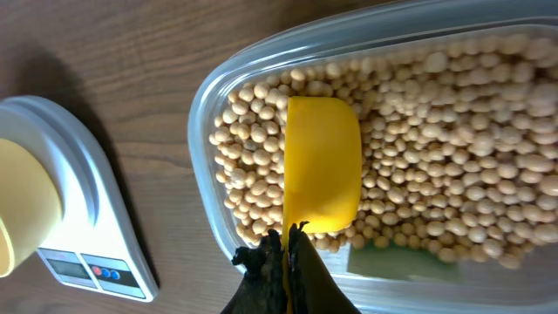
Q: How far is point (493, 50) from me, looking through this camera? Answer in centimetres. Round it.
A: 10 centimetres
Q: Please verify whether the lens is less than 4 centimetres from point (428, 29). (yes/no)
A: no
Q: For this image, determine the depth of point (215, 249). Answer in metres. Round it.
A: 0.25 metres
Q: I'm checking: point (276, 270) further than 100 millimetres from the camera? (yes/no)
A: no
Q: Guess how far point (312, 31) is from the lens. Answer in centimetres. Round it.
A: 10 centimetres
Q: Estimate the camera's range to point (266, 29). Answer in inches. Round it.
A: 7 inches
